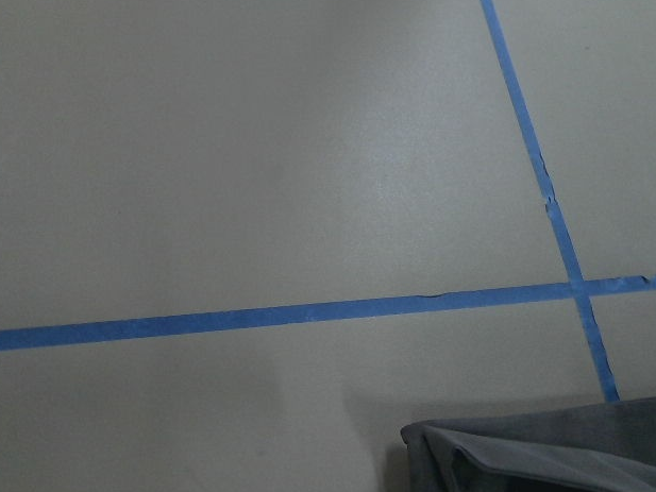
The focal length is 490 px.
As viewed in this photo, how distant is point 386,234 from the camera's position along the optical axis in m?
0.29

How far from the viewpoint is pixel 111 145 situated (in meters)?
0.29

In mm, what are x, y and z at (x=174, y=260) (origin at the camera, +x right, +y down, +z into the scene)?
(-83, 8, 269)

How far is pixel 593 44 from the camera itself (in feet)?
1.26

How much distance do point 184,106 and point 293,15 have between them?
0.11 m

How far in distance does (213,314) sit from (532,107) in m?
0.26

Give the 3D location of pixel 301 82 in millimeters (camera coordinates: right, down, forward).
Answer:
(-17, -107, 324)

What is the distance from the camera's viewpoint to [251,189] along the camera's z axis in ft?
0.95

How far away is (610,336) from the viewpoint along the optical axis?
29.6cm

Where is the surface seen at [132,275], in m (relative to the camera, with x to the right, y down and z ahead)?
(-0.104, 0.016, 0.262)

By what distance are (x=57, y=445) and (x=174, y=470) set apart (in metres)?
0.06

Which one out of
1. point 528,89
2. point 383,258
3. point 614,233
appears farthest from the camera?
point 528,89

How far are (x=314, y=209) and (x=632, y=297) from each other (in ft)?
0.67

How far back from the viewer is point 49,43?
1.003ft

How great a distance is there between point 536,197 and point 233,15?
236 mm

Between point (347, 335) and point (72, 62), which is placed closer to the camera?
point (347, 335)

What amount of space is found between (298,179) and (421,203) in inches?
3.05

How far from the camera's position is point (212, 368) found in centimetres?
25.2

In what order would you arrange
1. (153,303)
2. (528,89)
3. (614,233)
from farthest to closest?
1. (528,89)
2. (614,233)
3. (153,303)

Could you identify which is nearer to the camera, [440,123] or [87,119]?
[87,119]

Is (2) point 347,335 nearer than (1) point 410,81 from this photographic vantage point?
Yes

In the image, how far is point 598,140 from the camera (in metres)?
0.35

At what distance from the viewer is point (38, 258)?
257mm
